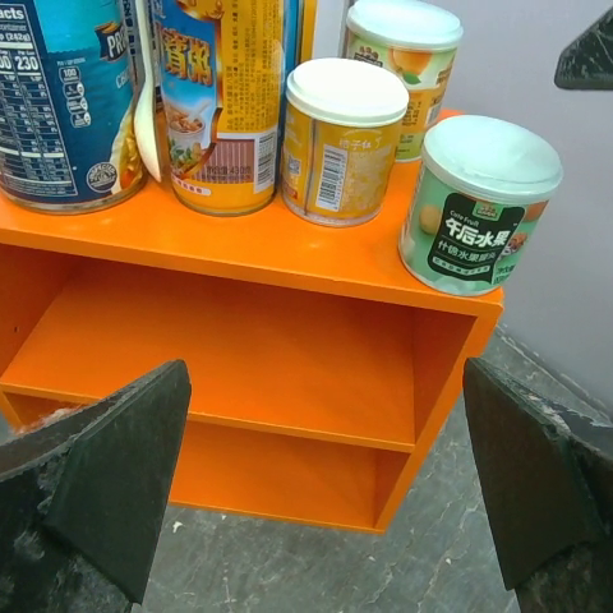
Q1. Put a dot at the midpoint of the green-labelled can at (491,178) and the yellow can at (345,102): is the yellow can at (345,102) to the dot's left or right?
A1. left

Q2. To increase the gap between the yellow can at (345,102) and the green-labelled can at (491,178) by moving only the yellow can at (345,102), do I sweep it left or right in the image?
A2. left

